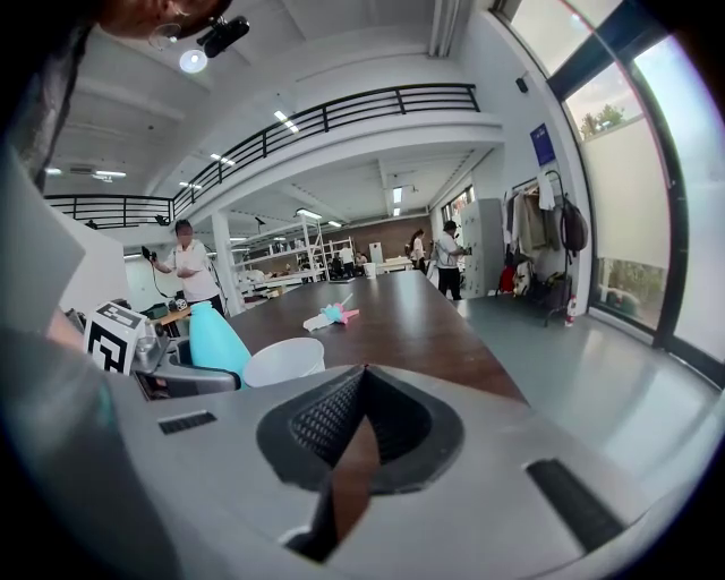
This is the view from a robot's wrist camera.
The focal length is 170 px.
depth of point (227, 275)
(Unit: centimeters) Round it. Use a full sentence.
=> Measured from the camera, point (227, 275) is 304 cm away.
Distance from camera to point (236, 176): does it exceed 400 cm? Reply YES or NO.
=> NO
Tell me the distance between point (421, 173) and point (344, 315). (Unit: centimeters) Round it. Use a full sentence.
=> The vector from point (421, 173) to point (344, 315) has a length of 431 cm.
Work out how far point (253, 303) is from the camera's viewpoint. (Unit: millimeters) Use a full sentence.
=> Looking through the camera, point (253, 303) is about 3253 mm away.
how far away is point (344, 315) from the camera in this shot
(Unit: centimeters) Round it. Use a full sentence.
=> In this image, the depth of point (344, 315) is roughly 43 cm.
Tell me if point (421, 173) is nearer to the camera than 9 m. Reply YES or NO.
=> YES
